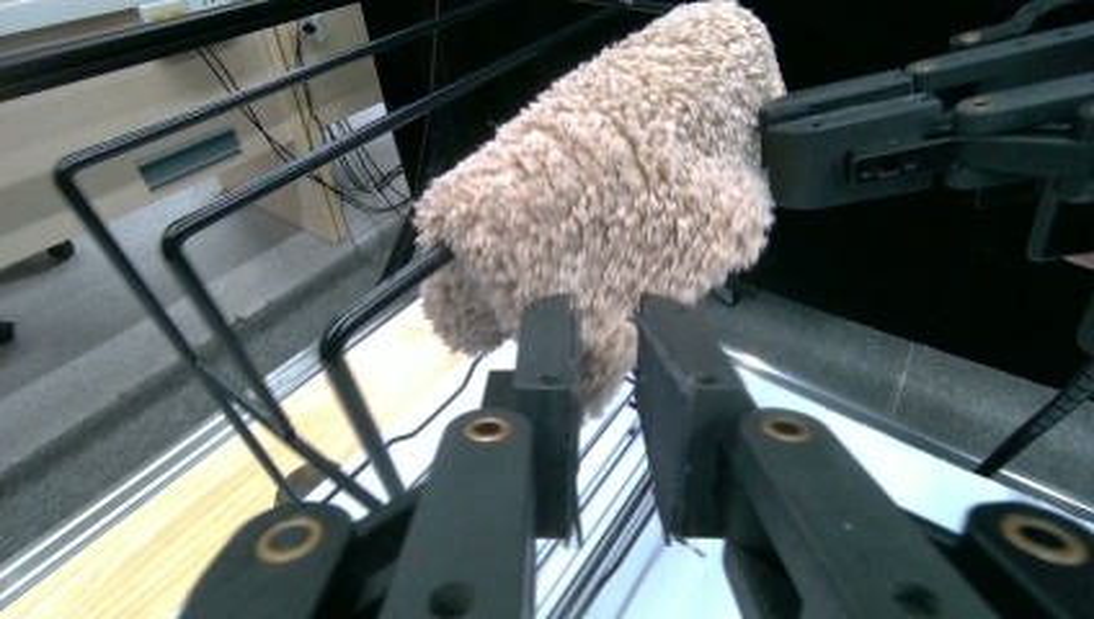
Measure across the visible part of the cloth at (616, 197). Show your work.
Real size: about 6.8 cm
Edges: (530, 106), (706, 291)
Size in pixels = sqrt((706 - 530)^2 + (291 - 106)^2) = 255 px
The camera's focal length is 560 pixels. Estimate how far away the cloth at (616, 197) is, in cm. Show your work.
Depth = focal length * real size / size in pixels = 560 * 6.8 / 255 = 14.9 cm
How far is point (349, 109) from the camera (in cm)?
145.8
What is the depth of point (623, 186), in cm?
13.8
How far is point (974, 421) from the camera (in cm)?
112.8
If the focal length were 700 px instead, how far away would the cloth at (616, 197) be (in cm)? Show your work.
Depth = focal length * real size / size in pixels = 700 * 6.8 / 255 = 18.7 cm
